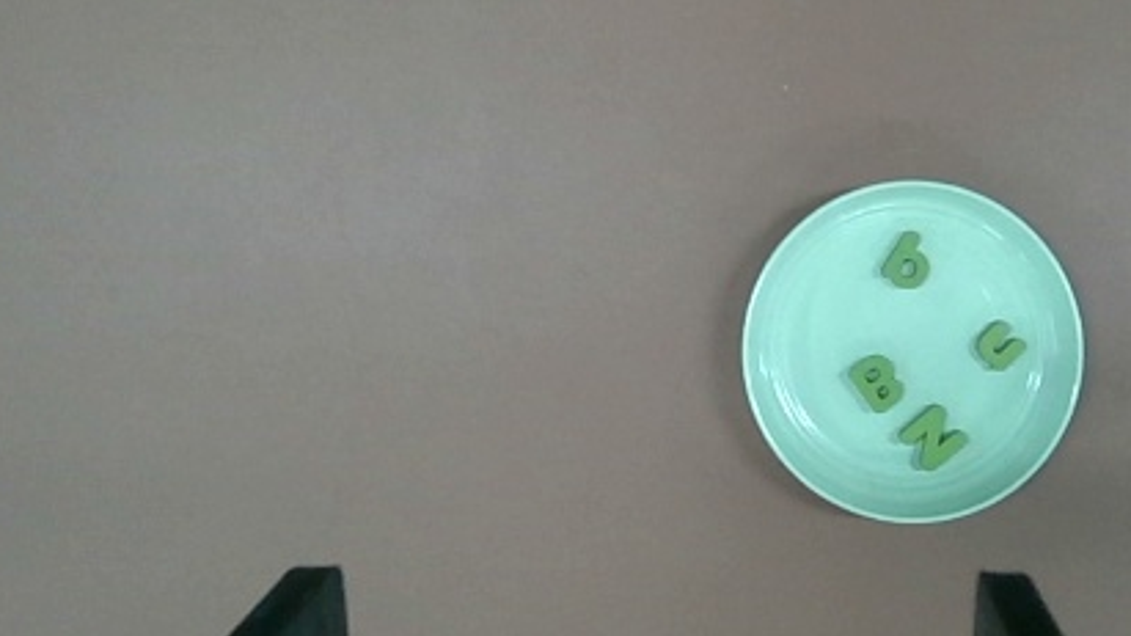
Let's figure out how wide the green plate located at (843, 298) is. Use centimetres. Answer: 19.9
The green plate located at (843, 298) is how far from the camera in centimetres? Answer: 64.7
